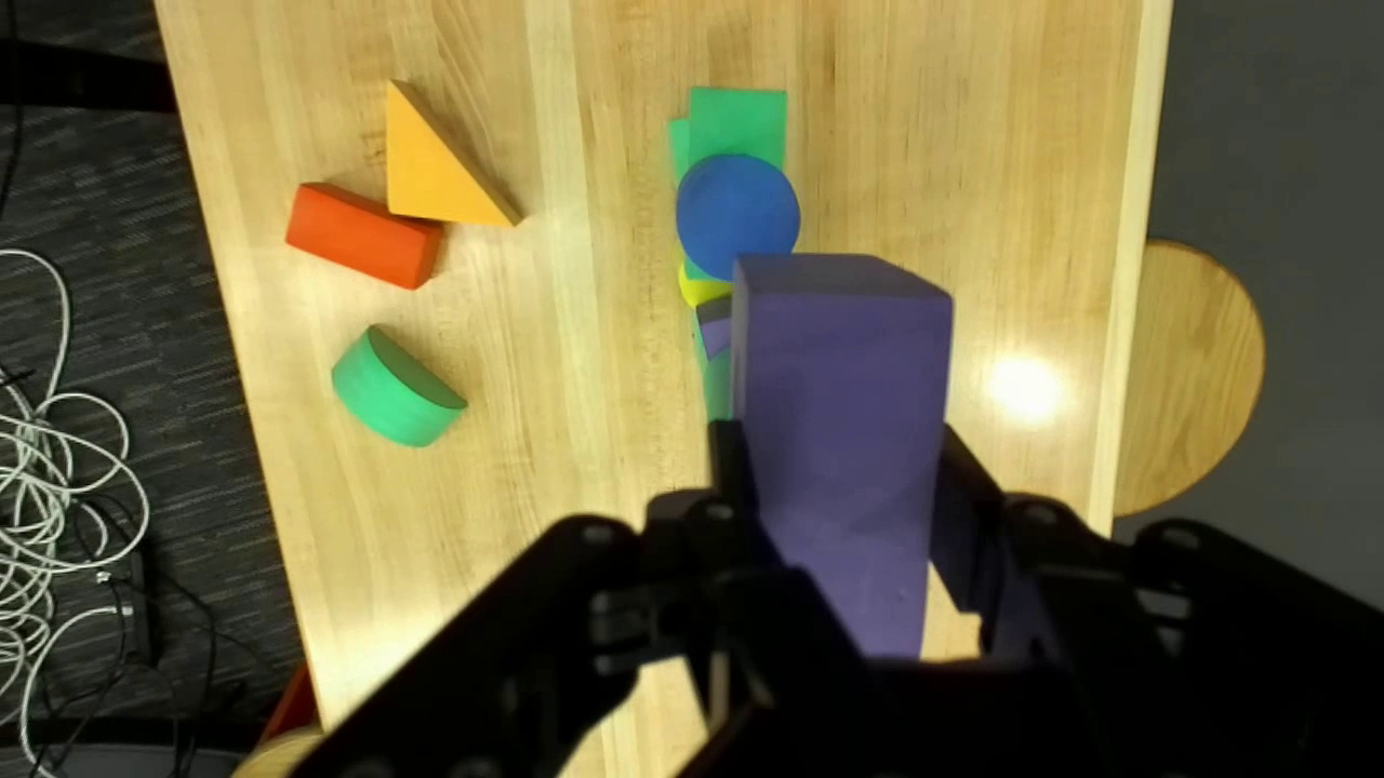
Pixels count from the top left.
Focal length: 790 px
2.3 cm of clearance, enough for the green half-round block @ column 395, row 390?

no

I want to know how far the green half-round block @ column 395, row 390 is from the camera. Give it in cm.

48.4

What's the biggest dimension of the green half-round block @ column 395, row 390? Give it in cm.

7.7

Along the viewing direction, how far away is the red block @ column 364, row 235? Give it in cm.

45.8

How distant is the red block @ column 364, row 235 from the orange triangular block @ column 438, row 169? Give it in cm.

5.8

